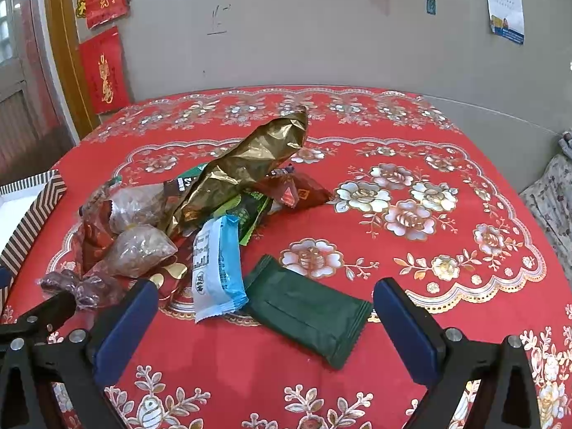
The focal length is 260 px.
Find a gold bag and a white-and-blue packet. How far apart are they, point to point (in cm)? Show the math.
Gold bag: pixel (244, 170), depth ≈ 20.9 cm
White-and-blue packet: pixel (215, 265), depth ≈ 16.7 cm
Difference in the image plane ≈ 7.1 cm
Depth difference = 20.9 − 16.7 = 4.2 cm
Straight-line distance = √(difference in the image plane² + depth difference²) = √(7.1² + 4.2²) = 8.2 cm
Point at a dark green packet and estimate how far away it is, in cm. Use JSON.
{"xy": [309, 314], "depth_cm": 15.9}
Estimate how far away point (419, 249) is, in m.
0.20
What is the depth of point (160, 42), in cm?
54.1
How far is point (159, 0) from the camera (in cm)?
46.1
